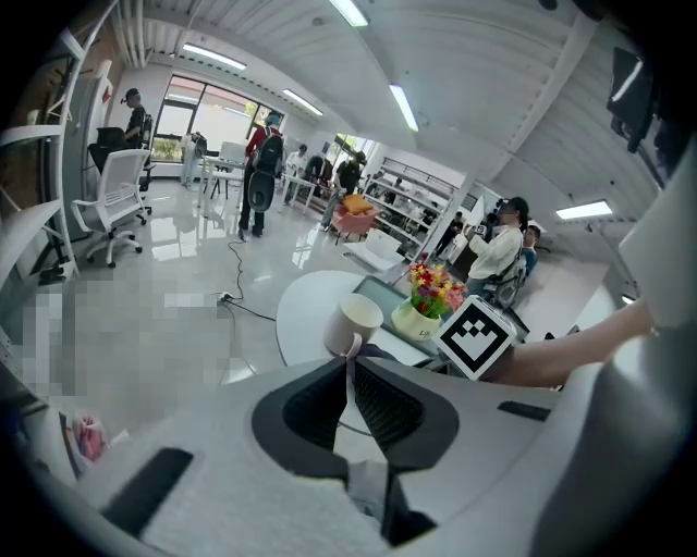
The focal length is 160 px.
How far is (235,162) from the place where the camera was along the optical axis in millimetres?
1649

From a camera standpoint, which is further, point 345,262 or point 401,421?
point 345,262

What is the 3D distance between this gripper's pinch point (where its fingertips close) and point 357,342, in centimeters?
13.0

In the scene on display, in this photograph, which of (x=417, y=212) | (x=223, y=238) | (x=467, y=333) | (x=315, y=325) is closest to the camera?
(x=467, y=333)

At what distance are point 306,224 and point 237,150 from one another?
168.5cm

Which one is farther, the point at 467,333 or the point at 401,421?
the point at 467,333

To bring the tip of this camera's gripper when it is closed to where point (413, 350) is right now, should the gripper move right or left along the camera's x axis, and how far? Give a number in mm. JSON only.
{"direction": "right", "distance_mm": 152}

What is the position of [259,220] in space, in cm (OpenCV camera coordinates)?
(-111.0, -71.2, 184.9)

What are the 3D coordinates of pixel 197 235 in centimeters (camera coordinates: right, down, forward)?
(-161.2, -44.6, 136.4)

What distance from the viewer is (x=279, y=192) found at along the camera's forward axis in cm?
358.1

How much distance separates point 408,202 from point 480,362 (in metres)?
3.89

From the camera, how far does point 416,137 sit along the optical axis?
2.74 metres

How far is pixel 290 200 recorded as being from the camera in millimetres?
3614

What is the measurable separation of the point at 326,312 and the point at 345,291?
12.3 centimetres

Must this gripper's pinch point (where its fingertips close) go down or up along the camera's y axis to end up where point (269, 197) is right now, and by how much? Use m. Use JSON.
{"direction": "up", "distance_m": 0.996}

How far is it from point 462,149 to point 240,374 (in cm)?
427.2

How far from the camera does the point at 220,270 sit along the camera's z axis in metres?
1.16

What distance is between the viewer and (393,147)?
3.51 metres

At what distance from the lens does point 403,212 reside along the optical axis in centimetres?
337.0

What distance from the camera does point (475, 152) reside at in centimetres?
211.7

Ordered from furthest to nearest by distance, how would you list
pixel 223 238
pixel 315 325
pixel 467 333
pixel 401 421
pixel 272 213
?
1. pixel 272 213
2. pixel 223 238
3. pixel 315 325
4. pixel 467 333
5. pixel 401 421

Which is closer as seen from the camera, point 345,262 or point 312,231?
point 345,262

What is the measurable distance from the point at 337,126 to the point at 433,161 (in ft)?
8.90

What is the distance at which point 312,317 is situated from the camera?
0.34 m

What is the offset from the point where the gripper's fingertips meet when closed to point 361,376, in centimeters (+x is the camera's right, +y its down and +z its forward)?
(0.0, 1.3, -1.1)

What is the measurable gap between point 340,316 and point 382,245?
1580mm

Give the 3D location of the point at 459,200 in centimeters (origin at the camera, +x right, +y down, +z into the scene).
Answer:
(248.7, -173.2, 311.5)
